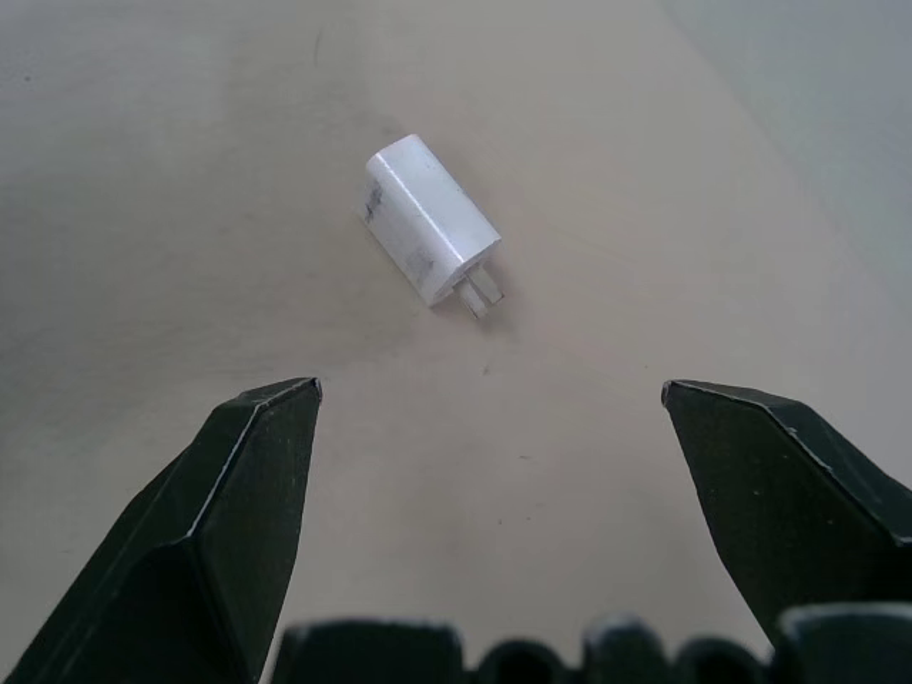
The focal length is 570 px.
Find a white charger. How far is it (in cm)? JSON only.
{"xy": [419, 214], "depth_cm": 17.9}
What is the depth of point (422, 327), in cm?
20.0
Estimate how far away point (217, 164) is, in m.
0.198
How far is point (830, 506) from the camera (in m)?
0.062
